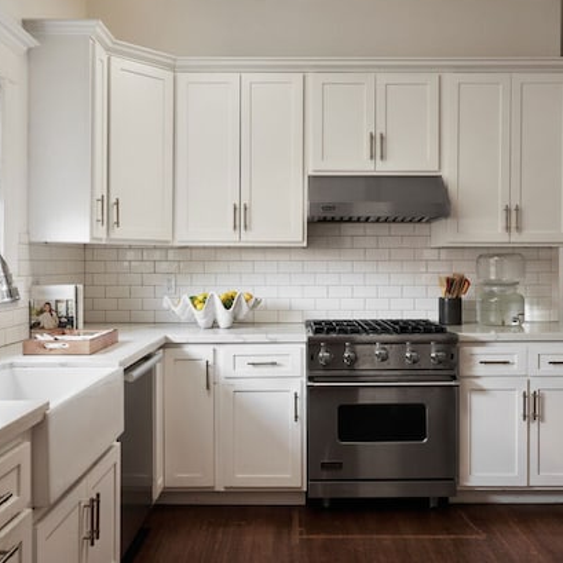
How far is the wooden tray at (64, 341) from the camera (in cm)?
232.2
